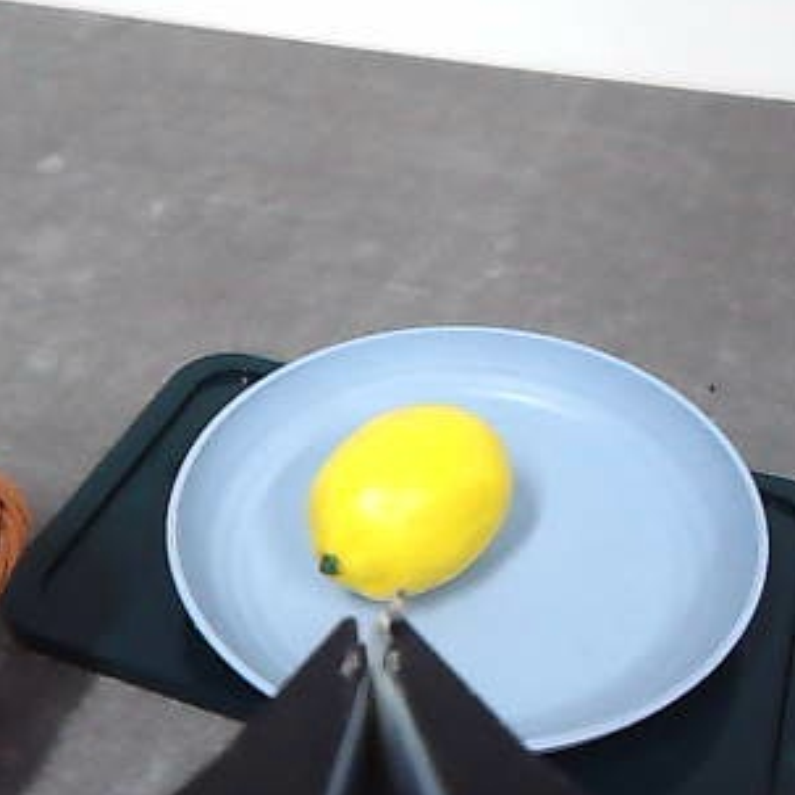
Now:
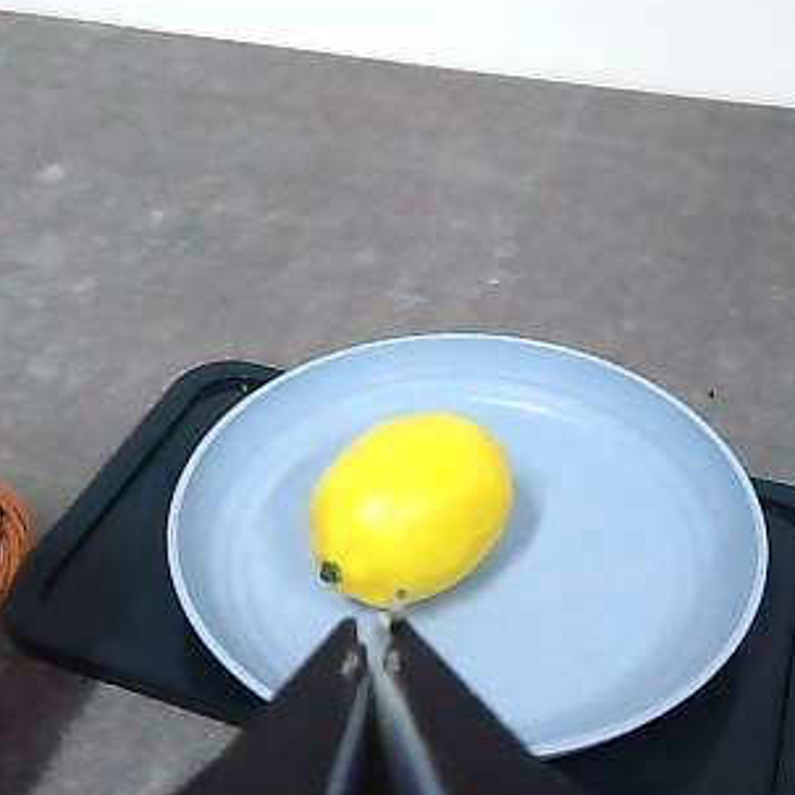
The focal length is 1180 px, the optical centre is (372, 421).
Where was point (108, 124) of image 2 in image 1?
[108, 115]
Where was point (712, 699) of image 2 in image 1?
[711, 694]
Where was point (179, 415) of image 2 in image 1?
[178, 408]
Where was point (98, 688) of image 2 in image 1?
[97, 681]
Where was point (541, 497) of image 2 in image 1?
[542, 491]
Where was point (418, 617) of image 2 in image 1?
[417, 614]
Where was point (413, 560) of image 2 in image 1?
[412, 554]
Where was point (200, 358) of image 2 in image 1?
[200, 350]
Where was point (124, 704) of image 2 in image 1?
[123, 697]
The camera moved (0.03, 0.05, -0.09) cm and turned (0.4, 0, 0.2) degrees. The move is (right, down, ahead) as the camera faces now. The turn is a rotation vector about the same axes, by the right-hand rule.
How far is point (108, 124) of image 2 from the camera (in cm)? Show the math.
Same point in image 1: (108, 115)
Lens distortion: small
With the camera's turn undone = (108, 115) rotated by (-0.4, 0, -0.2) degrees = (107, 125)
Shift in x = 107 - 108 = -1 px, too small to triangulate
Depth ~ 69.0 cm
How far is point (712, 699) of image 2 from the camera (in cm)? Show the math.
Same point in image 1: (711, 694)
Lens distortion: small
With the camera's turn undone = (711, 694) rotated by (-0.4, 0, -0.2) degrees = (713, 702)
Shift in y = 702 - 699 = 3 px, too small to triangulate
Depth ~ 36.5 cm
